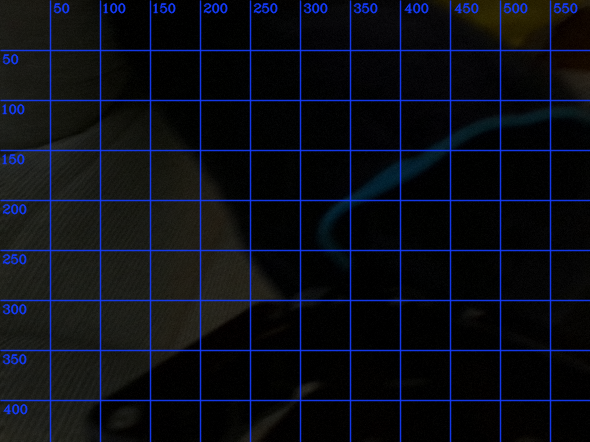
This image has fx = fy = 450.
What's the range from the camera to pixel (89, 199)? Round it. 16 inches
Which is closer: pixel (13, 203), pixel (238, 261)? pixel (13, 203)
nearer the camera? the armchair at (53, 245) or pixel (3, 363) pixel (3, 363)
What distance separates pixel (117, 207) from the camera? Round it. 17 inches
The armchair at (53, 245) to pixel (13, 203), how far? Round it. 2 inches
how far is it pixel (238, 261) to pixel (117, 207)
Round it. 5 inches
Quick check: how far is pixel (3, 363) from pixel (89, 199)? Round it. 6 inches
